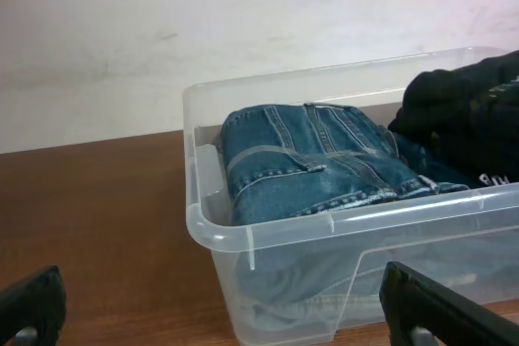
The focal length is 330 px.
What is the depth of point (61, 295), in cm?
9.5
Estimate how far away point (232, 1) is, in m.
0.534
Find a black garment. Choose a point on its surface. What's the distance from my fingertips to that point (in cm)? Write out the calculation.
Where the fingertips would meet: pixel (222, 281), depth: about 9.5 cm
Black garment: pixel (471, 114), depth: about 26.7 cm
Ahead = object depth - fingertip depth = 26.7 - 9.5 = 17.2 cm
Right of the fingertips: about 20.4 cm
Down from the fingertips: about -7.6 cm
Distance = sqrt(ahead^2 + right^2 + down^2) = sqrt(17.2^2 + 20.4^2 + (-7.6)^2) = 27.7 cm
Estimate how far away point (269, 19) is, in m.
0.551
